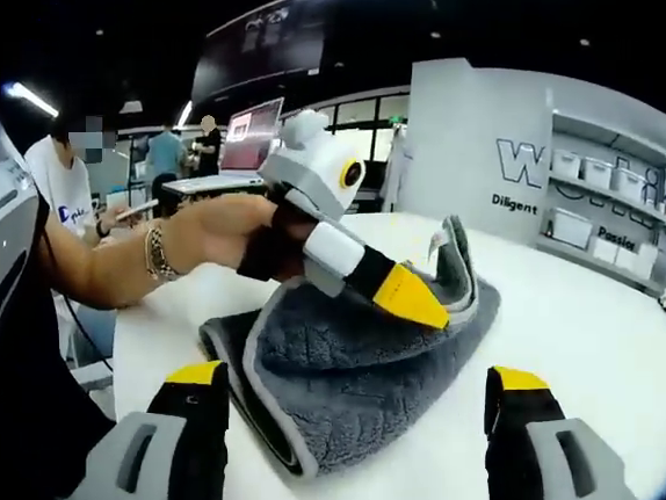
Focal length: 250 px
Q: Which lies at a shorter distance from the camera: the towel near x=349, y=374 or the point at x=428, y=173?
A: towel near x=349, y=374
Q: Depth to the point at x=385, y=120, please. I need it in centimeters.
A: 357.2
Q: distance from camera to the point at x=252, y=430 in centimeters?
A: 12.6
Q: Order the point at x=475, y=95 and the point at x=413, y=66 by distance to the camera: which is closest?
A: point at x=475, y=95
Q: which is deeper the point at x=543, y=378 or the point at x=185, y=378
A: point at x=543, y=378
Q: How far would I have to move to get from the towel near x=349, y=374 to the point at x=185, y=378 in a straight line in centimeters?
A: 11.3
